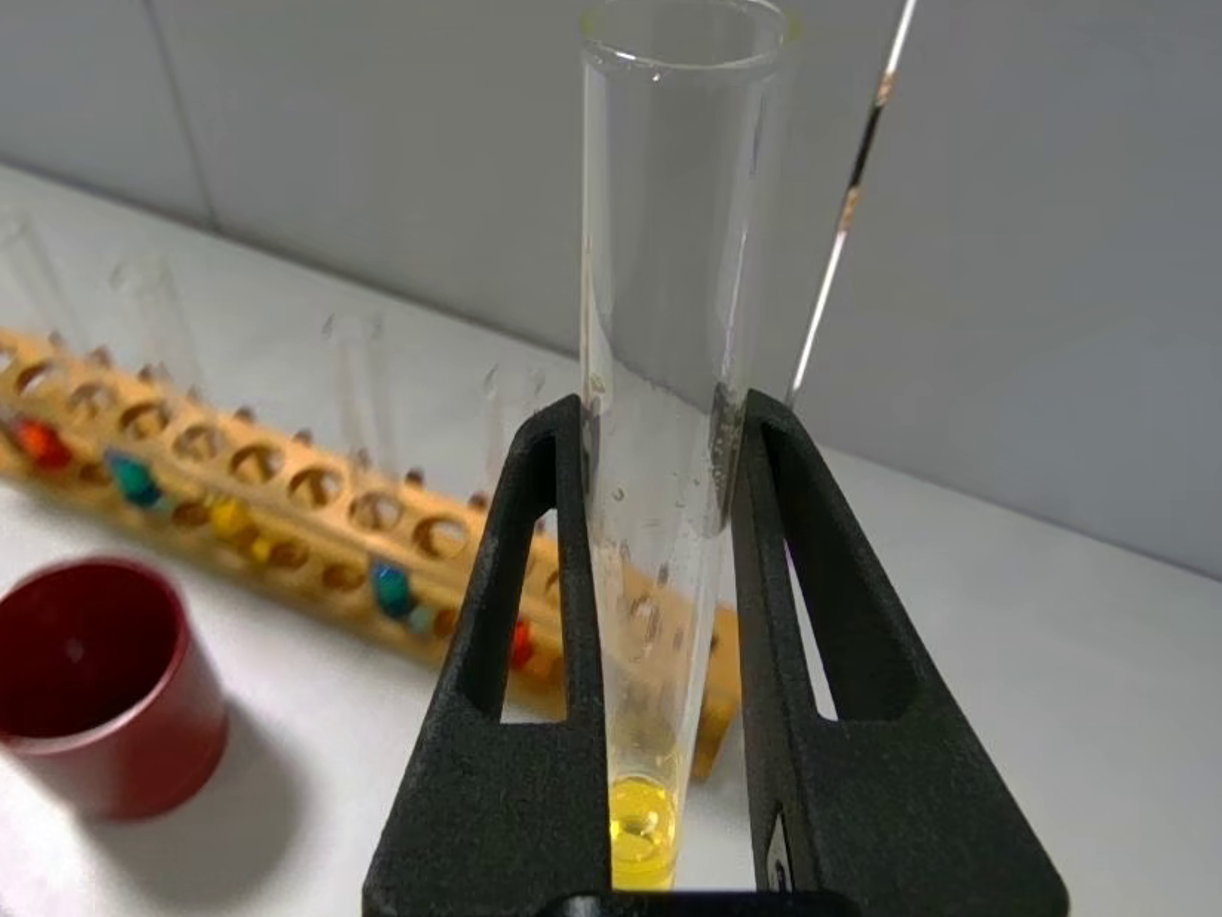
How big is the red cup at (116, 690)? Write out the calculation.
Actual size ~ 10.7 cm
Edges: (0, 598), (214, 767)
Apparent size = sqrt((214 - 0)**2 + (767 - 598)**2) = 273 px
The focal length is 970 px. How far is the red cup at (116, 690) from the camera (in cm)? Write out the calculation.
Distance from the camera = focal length * actual size / apparent size = 970 * 10.7 / 273 = 38.0 cm
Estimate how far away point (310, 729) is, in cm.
42.9
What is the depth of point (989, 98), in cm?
38.1
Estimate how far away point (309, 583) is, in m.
0.461
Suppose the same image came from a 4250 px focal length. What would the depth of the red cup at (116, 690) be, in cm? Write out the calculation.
Distance from the camera = focal length * actual size / apparent size = 4250 * 10.7 / 273 = 166.6 cm
